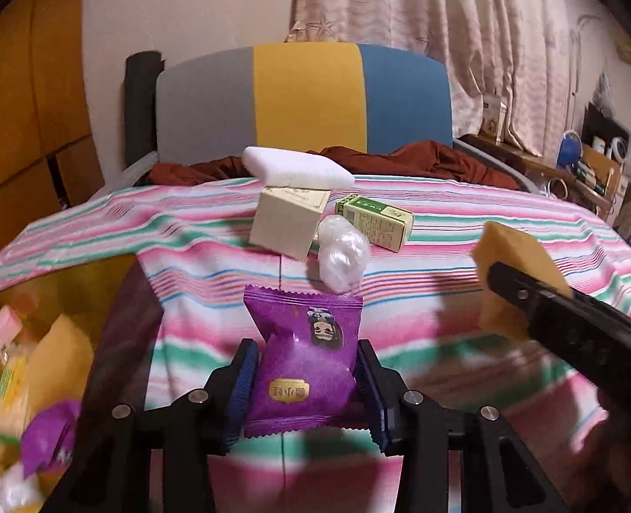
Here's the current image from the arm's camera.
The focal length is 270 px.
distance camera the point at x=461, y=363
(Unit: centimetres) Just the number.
14.1
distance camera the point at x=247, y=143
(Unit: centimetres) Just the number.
82.8
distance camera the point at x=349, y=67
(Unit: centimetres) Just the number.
75.6
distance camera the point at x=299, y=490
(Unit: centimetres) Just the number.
8.5
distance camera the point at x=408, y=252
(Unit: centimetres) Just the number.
23.9
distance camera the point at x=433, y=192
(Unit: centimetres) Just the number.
36.8
